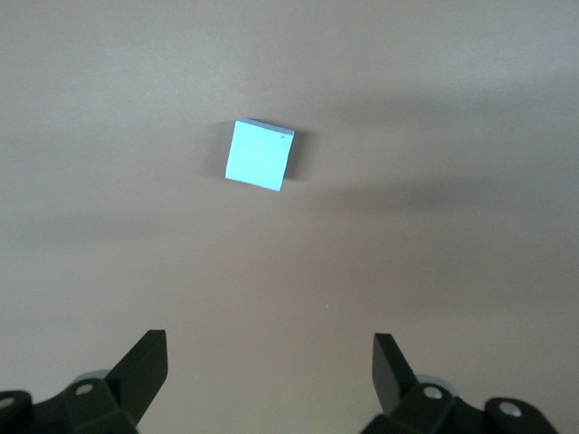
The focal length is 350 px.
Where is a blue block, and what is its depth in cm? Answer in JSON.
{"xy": [260, 145], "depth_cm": 34.9}
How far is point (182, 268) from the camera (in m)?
0.463
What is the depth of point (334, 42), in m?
0.369
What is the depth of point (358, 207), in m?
0.428
